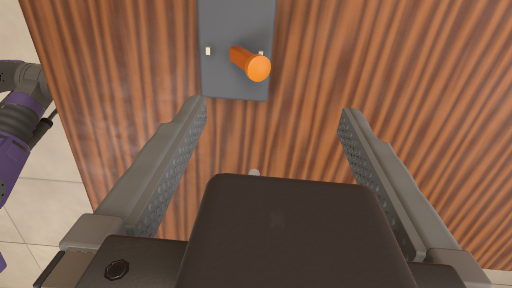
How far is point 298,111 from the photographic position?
0.43 metres

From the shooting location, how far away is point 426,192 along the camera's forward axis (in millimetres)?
504

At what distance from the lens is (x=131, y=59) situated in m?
0.40

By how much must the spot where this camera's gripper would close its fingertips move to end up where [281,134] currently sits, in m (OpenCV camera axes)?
(0.032, 0.002, 0.288)

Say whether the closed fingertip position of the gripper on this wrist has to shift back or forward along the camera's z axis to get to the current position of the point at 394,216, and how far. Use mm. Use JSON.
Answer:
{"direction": "back", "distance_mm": 75}

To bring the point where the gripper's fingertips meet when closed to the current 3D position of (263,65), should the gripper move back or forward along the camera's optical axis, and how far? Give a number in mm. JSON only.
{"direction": "forward", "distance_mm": 138}

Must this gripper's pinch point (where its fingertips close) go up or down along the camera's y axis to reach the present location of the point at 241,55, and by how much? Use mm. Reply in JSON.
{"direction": "up", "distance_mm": 88}

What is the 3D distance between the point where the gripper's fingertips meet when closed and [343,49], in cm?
26.4

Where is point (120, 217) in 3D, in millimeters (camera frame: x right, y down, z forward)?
(-39, 21, 78)

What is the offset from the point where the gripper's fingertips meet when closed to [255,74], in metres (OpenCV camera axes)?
(-0.011, -0.060, 0.140)

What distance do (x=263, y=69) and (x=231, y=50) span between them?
0.223 ft

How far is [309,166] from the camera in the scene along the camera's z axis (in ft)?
1.60

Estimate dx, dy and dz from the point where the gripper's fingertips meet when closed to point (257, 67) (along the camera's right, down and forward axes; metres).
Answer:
(-0.009, -0.067, 0.136)

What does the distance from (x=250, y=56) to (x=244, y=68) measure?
22 millimetres

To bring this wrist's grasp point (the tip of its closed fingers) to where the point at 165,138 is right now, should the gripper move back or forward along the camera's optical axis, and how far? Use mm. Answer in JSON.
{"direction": "back", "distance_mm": 49}

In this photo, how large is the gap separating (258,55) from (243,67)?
1.24 inches

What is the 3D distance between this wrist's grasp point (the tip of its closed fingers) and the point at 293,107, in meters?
0.27

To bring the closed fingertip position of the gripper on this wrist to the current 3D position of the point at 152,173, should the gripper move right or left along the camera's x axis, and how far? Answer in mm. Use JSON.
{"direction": "left", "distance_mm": 48}

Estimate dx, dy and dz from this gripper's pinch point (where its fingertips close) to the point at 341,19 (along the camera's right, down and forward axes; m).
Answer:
(0.102, -0.145, 0.192)

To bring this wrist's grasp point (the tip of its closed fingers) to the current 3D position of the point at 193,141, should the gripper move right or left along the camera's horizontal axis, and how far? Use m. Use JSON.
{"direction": "left", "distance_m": 0.042}
